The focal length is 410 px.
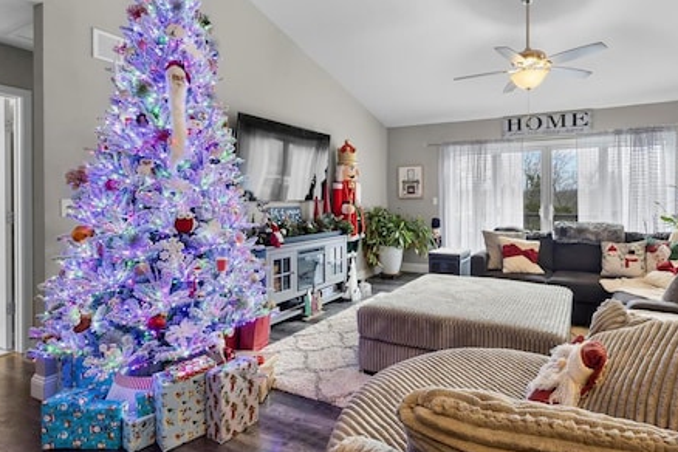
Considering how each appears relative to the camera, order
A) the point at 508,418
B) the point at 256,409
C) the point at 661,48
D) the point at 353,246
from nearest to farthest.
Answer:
the point at 508,418
the point at 256,409
the point at 661,48
the point at 353,246

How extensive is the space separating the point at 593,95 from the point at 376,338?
170 inches

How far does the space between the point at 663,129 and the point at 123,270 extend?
5.89m

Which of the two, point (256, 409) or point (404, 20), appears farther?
point (404, 20)

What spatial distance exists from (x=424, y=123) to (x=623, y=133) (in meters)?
2.84

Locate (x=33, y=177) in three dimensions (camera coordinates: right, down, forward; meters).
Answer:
(-2.08, -0.35, 3.10)

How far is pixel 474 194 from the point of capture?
607cm

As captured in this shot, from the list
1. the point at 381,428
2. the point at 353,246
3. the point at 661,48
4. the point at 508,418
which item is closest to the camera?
the point at 508,418

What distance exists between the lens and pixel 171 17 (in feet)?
7.93

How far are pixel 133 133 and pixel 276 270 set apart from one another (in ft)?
6.60

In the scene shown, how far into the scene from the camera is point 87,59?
300cm

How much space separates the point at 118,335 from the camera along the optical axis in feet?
7.80

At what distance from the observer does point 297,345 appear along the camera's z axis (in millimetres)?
3464

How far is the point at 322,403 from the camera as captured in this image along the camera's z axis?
250 cm

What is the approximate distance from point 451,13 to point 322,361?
10.8ft

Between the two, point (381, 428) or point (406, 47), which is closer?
point (381, 428)

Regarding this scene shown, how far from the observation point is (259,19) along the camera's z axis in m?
4.23

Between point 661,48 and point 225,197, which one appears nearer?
point 225,197

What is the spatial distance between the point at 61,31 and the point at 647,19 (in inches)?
183

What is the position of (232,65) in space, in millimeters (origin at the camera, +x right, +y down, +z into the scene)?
(-988, -1550, 3996)

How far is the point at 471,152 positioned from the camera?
6.03 m

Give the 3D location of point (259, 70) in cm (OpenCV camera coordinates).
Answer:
(-80, -163, 429)

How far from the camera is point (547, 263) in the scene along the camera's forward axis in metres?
4.24
